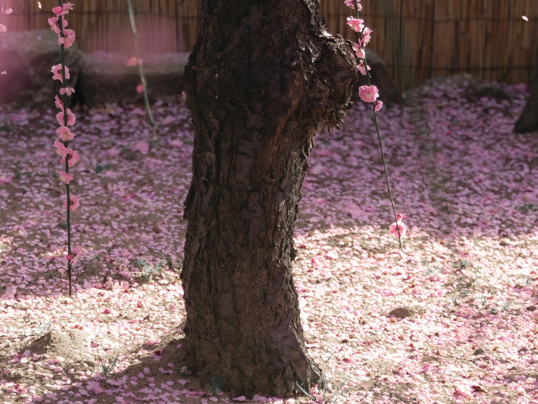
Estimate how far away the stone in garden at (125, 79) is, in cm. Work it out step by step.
Endpoints: (76, 80), (182, 81)
Real size ≈ 30.0 cm
Apparent size = √((182 − 76)² + (81 − 80)²) = 106 px
Focal length ≈ 1610 px
Distance = focal length × real size ÷ apparent size = 1610 × 30.0 ÷ 106 = 455.7 cm
